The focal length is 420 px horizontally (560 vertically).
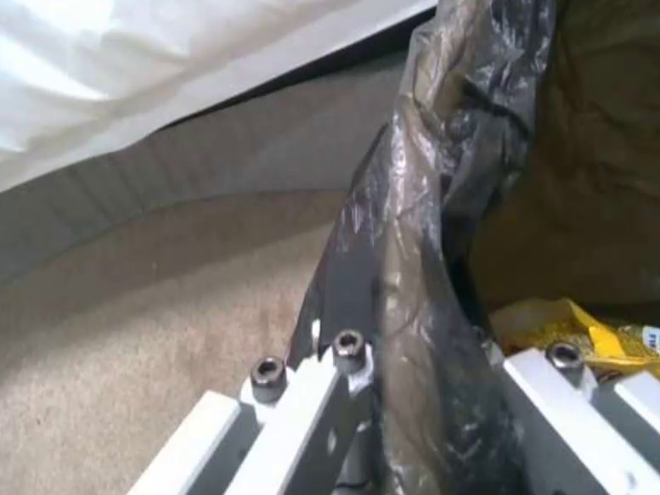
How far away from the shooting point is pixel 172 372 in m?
0.60

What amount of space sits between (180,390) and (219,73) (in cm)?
34.2

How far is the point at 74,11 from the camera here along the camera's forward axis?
0.35 m

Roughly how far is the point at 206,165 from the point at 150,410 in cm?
27.3

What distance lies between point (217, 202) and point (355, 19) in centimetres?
41.9

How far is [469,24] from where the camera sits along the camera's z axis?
0.12 meters

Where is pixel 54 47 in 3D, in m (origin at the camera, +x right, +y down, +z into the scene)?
(-0.236, -0.129, 0.364)

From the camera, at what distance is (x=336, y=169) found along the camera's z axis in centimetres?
60.9

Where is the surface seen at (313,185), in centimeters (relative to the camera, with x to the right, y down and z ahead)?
(-2.4, -7.2, 63.5)

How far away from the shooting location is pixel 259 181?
2.145ft

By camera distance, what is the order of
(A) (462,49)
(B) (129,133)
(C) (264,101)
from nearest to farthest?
(A) (462,49), (B) (129,133), (C) (264,101)

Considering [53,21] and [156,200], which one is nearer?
[53,21]

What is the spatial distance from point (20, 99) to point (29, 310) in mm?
425

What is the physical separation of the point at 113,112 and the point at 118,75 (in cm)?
3.7

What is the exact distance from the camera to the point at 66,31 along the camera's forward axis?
35.6 cm

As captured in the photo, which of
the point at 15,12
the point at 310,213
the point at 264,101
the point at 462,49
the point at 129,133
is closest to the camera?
the point at 462,49

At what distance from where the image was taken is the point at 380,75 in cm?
49.7

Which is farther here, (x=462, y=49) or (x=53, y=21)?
(x=53, y=21)

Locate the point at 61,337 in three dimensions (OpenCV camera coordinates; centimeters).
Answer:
(-41.7, 10.5, 67.1)

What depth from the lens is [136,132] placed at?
1.415ft

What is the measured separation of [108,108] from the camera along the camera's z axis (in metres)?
0.40
